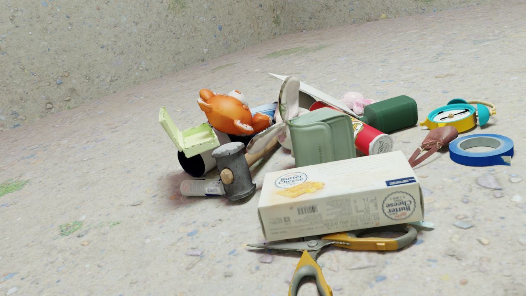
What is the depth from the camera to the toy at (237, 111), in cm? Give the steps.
Edges: (201, 89), (255, 134)
Actual size across the view ~ 14.8 cm
Size in pixels = sqrt((255 - 201)**2 + (134 - 89)**2) = 70 px
Focal length ~ 380 px
Depth = focal length * actual size / size in pixels = 380 * 14.8 / 70 = 80.3 cm
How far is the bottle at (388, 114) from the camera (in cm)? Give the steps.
Edges: (360, 120), (416, 103)
Actual size across the view ~ 12.5 cm
Size in pixels = sqrt((416 - 360)**2 + (120 - 103)**2) = 59 px
Depth = focal length * actual size / size in pixels = 380 * 12.5 / 59 = 80.5 cm
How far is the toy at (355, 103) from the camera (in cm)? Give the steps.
Edges: (343, 95), (363, 113)
Actual size across the view ~ 7.0 cm
Size in pixels = sqrt((363 - 343)**2 + (113 - 95)**2) = 27 px
Depth = focal length * actual size / size in pixels = 380 * 7.0 / 27 = 98.5 cm
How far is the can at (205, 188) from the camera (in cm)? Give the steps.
Edges: (180, 188), (223, 186)
Actual size across the view ~ 8.3 cm
Size in pixels = sqrt((223 - 180)**2 + (188 - 186)**2) = 43 px
Depth = focal length * actual size / size in pixels = 380 * 8.3 / 43 = 73.3 cm
